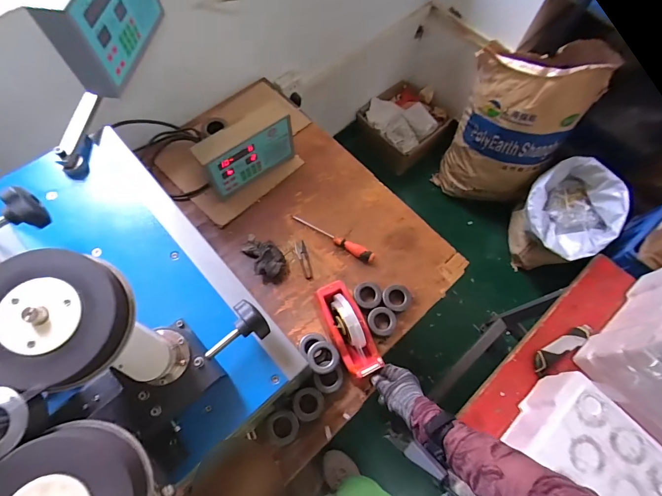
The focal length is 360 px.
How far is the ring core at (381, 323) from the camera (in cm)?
77.5
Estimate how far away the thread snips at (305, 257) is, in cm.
84.5
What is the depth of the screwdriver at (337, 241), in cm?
85.3
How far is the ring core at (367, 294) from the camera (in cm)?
79.5
